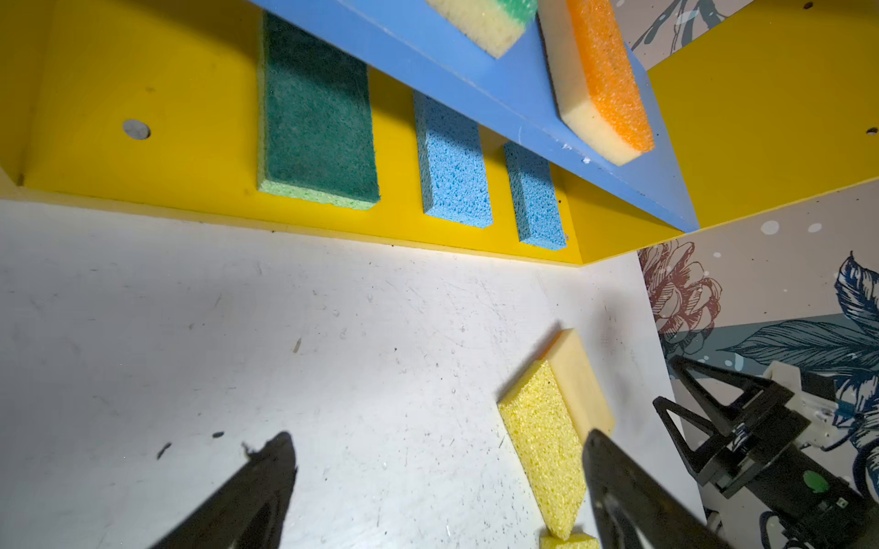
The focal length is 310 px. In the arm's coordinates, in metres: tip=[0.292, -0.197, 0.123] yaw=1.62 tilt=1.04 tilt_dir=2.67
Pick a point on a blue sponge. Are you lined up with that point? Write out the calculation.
Blue sponge: pixel (450, 149)
Going straight down, the gripper lands at: (304, 427)
Gap right in the picture ≈ 0.088 m
Gap up in the picture ≈ 0.211 m
Picture right, in the arm's axes = (cos(yaw), sin(yaw)) = (cos(1.62), sin(1.62)) = (-0.049, 0.999)
Picture up, in the arm's axes = (-sin(yaw), cos(yaw)) = (-0.999, -0.049)
Move = gap right * picture right + gap up * picture up = 0.088 * (-0.049, 0.999) + 0.211 * (-0.999, -0.049) = (-0.215, 0.078) m
Goal = tip + move = (0.292, -0.197) + (-0.215, 0.078) = (0.077, -0.119) m
Distance to move = sqrt((-0.215)^2 + 0.078^2) = 0.229 m
Lined up (within 0.02 m)? 0.229 >= 0.02, so no
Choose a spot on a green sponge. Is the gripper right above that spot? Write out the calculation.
Green sponge: pixel (316, 115)
Going straight down, the gripper lands at: (304, 427)
Gap right in the picture ≈ -0.030 m, after correcting for the viewing angle (in raw pixels, the point is right of the landing spot)
Gap up in the picture ≈ 0.168 m
Picture right, in the arm's axes = (cos(yaw), sin(yaw)) = (cos(1.62), sin(1.62)) = (-0.049, 0.999)
Picture up, in the arm's axes = (-sin(yaw), cos(yaw)) = (-0.999, -0.049)
Move = gap right * picture right + gap up * picture up = -0.030 * (-0.049, 0.999) + 0.168 * (-0.999, -0.049) = (-0.166, -0.038) m
Goal = tip + move = (0.292, -0.197) + (-0.166, -0.038) = (0.126, -0.235) m
Distance to move = sqrt((-0.166)^2 + (-0.038)^2) = 0.170 m
Lined up (within 0.02 m)? 0.170 >= 0.02, so no
